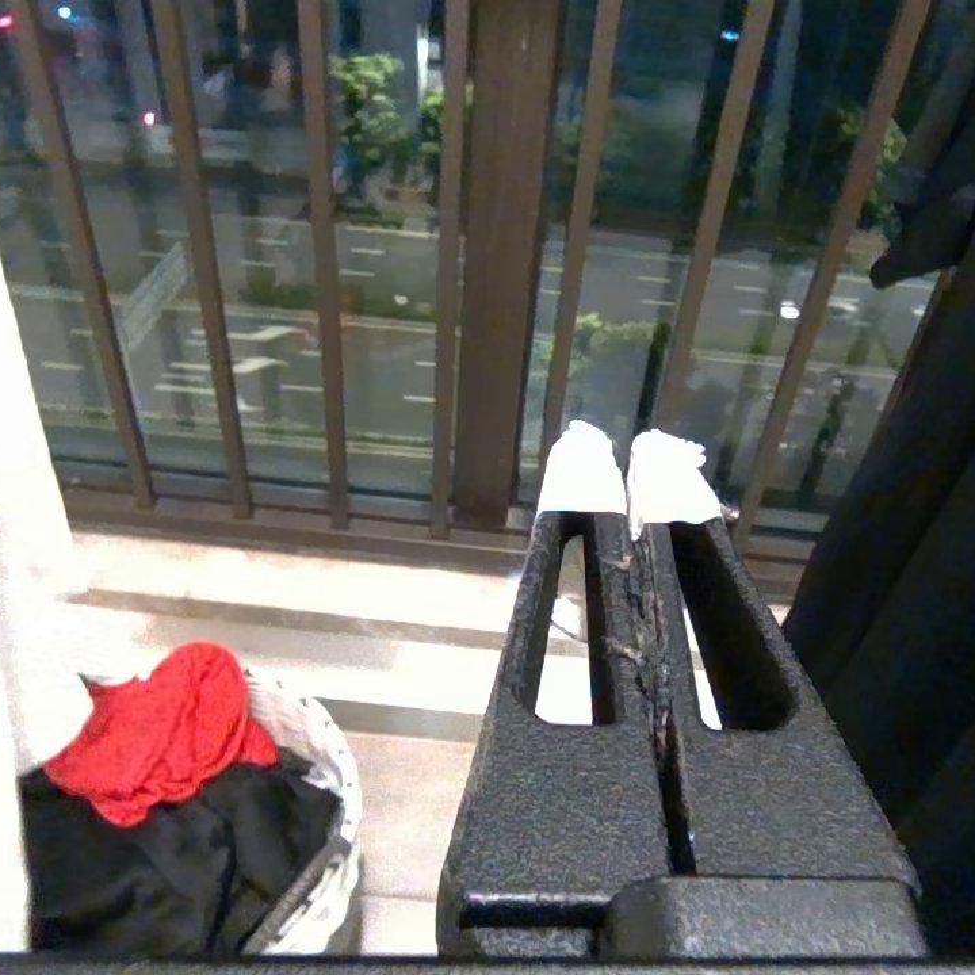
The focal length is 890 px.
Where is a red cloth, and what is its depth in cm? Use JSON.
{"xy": [167, 733], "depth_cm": 84.1}
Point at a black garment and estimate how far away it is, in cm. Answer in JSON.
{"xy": [160, 889], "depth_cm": 80.1}
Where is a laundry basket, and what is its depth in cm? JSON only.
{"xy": [310, 929], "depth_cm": 77.0}
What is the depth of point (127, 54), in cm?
82.3
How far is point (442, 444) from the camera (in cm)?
108.7
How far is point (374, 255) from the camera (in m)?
0.940
